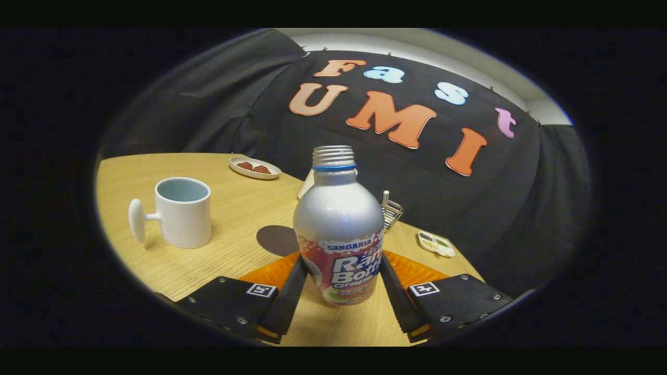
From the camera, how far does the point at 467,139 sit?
0.633 metres

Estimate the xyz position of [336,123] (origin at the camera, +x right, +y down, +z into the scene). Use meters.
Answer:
(-0.012, -0.406, 0.787)

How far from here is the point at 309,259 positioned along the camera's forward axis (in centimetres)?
10.9

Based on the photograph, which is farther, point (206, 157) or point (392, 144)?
point (392, 144)

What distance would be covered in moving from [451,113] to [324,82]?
0.695 meters

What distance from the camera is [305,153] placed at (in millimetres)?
864

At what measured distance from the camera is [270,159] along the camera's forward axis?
924 mm

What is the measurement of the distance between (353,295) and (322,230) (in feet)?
0.254

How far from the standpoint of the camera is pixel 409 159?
2.439 feet

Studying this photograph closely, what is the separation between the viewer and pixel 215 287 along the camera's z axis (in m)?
0.061

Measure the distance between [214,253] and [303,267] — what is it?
0.151 m

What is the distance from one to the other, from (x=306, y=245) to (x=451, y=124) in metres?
0.900

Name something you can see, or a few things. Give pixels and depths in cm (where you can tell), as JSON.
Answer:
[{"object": "white cup", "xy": [183, 211]}, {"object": "small plate", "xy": [255, 167]}, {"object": "wire holder", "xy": [392, 211]}, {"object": "silver aluminium bottle", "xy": [338, 219], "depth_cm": 9.4}, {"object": "small dish", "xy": [436, 244], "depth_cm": 54.9}, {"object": "wooden table", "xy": [234, 203], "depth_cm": 32.5}]

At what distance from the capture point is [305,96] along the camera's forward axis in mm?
784

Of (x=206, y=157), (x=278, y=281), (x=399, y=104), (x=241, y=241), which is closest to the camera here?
(x=278, y=281)

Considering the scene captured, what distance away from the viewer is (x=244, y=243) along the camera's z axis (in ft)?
0.747

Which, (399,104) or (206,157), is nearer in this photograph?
(206,157)

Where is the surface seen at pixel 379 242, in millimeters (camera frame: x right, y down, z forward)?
(28, 38, 111)
